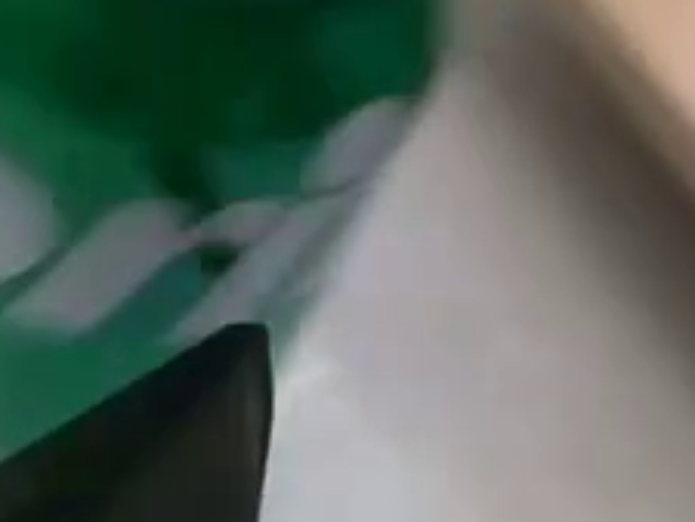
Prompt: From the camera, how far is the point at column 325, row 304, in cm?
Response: 22.5 centimeters

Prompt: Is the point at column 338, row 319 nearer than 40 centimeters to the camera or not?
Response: Yes

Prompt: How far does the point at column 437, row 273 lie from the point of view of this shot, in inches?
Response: 9.4 inches

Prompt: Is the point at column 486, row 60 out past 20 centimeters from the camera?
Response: Yes

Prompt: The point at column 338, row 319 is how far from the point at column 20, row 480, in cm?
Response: 15.1 centimeters

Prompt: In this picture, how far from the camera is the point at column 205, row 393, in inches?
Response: 3.4 inches

